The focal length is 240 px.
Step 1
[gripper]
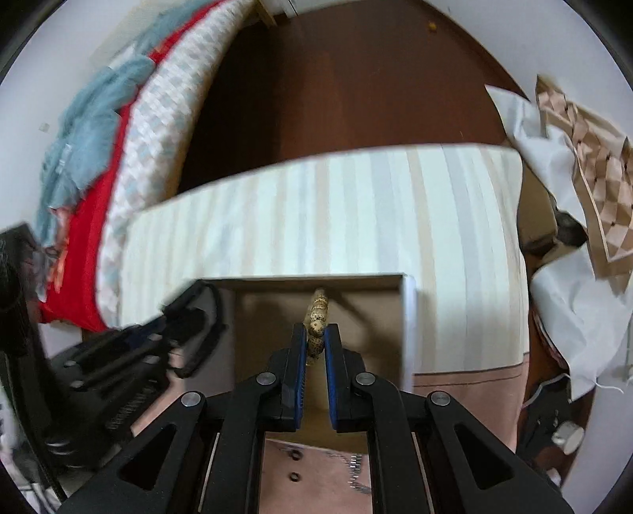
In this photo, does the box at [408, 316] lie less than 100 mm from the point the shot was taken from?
No

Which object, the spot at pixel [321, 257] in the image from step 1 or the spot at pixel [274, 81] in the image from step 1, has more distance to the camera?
spot at pixel [274, 81] in the image from step 1

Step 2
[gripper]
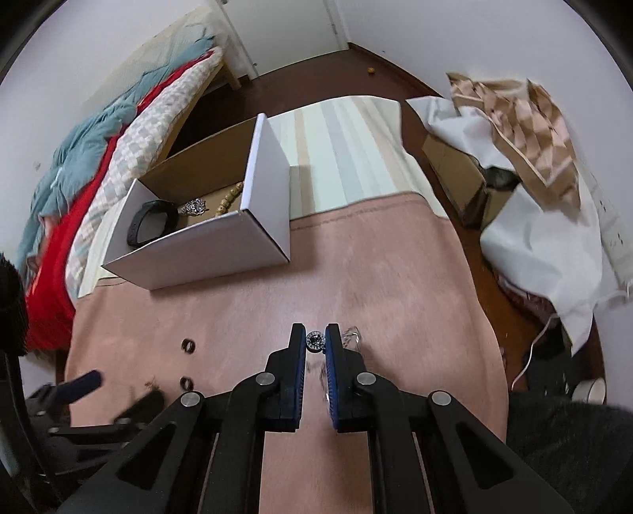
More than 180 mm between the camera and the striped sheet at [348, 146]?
Yes

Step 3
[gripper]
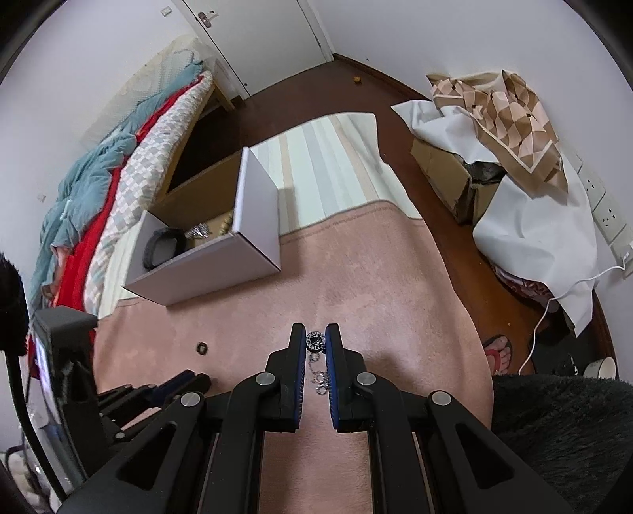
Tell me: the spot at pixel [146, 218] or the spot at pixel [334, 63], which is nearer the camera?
spot at pixel [146, 218]

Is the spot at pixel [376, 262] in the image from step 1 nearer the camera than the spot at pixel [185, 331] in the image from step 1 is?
No

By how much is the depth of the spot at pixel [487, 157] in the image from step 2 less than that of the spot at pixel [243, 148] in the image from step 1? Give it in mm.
437

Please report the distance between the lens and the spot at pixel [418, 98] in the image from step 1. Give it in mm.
684

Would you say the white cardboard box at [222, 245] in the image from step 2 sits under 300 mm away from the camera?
Yes

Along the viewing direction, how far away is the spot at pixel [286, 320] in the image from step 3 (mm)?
207

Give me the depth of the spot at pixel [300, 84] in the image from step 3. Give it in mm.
1535

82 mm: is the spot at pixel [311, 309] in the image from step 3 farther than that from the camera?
Yes

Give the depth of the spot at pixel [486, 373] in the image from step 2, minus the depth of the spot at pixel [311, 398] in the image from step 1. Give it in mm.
-80

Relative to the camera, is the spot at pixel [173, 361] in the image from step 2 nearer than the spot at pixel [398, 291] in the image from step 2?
No

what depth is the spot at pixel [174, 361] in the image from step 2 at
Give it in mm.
186

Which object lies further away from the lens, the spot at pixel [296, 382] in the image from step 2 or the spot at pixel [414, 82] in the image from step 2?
spot at pixel [414, 82] in the image from step 2

